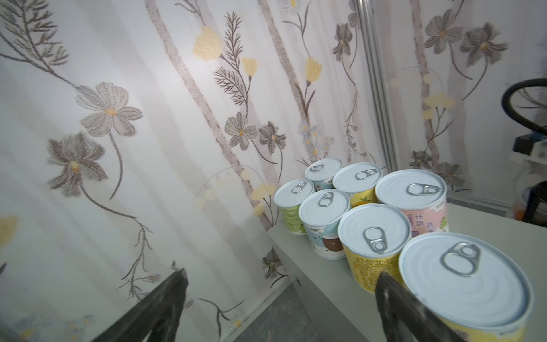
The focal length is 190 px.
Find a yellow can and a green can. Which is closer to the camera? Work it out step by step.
Yellow can: at (375, 226), depth ≈ 21.7 cm
Green can: at (293, 193), depth ≈ 33.9 cm
Depths: 21.7 < 33.9
Closer to the camera: yellow can
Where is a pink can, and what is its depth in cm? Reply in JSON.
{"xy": [413, 190], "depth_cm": 23.7}
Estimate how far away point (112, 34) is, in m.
0.396
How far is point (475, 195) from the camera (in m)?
0.716
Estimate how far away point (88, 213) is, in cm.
41.3
